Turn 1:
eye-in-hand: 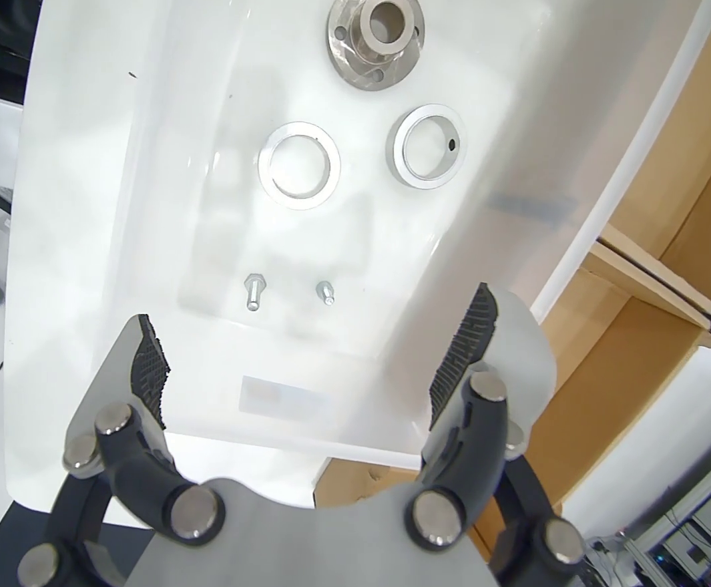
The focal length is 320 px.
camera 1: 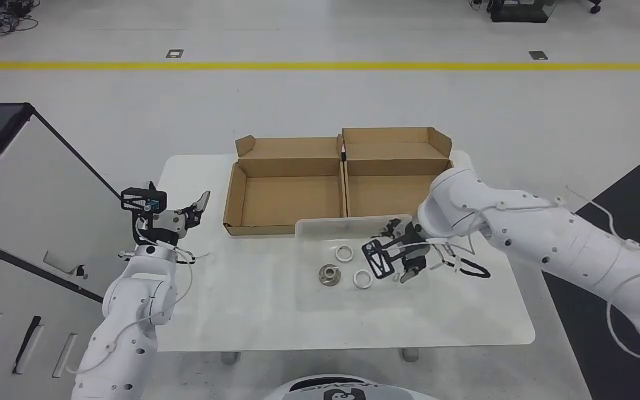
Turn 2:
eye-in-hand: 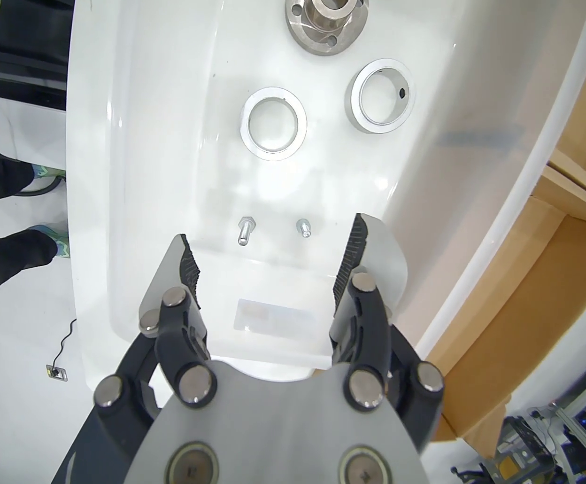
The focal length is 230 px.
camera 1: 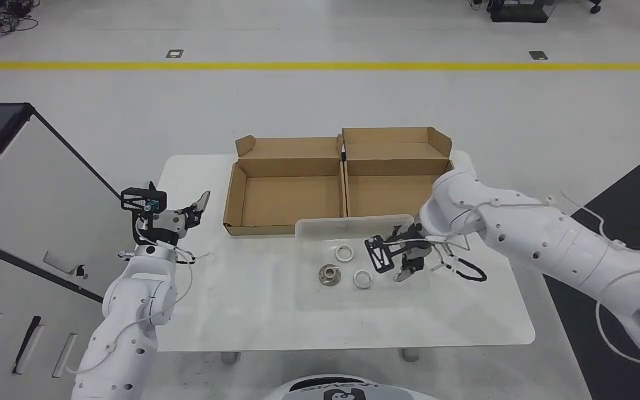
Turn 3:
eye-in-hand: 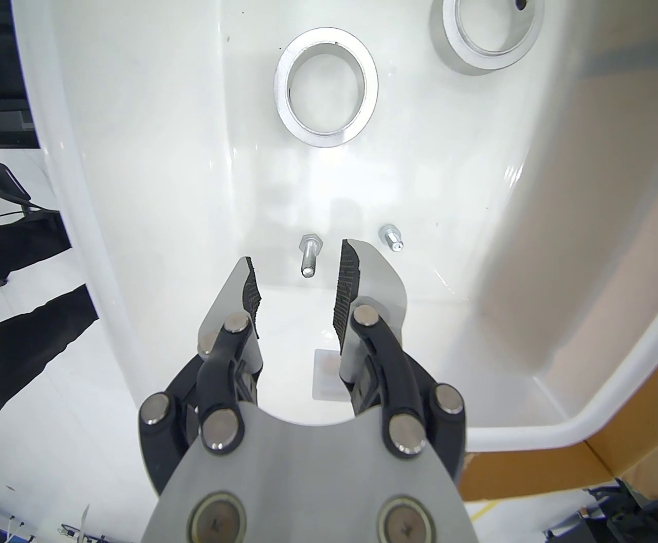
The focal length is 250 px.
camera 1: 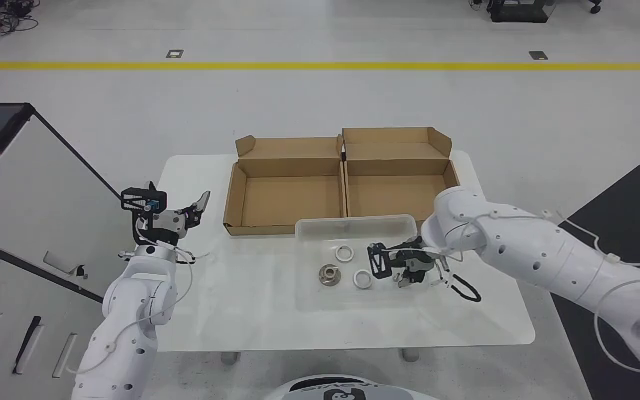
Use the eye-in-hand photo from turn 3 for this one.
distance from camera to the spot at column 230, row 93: 5.0 inches
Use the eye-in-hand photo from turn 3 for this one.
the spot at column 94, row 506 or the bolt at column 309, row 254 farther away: the spot at column 94, row 506
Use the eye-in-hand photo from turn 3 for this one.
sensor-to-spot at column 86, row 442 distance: 66.9 inches
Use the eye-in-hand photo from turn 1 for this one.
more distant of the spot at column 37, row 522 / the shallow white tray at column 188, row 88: the spot at column 37, row 522
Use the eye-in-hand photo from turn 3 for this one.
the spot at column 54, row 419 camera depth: 63.6 inches
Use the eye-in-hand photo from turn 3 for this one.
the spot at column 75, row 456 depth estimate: 70.2 inches
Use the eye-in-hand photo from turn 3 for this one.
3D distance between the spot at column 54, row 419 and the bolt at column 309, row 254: 102.7 inches
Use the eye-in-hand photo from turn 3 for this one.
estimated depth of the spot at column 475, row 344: 6.0 inches
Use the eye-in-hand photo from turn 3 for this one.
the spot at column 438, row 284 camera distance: 7.0 inches
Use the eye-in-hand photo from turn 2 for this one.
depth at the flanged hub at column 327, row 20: 5.1 inches
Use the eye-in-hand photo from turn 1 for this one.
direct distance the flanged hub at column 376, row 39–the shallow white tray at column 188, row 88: 4.2 inches
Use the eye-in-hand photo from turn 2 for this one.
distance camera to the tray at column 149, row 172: 6.8 inches
